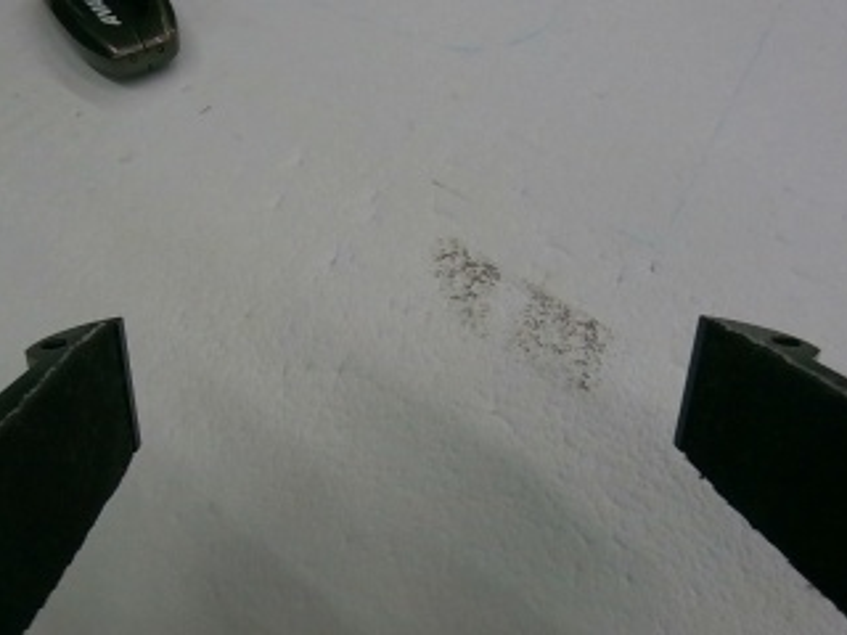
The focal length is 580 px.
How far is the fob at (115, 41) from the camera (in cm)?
20.3
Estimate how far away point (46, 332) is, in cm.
14.9
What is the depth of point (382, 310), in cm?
15.1
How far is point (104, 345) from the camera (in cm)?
8.7
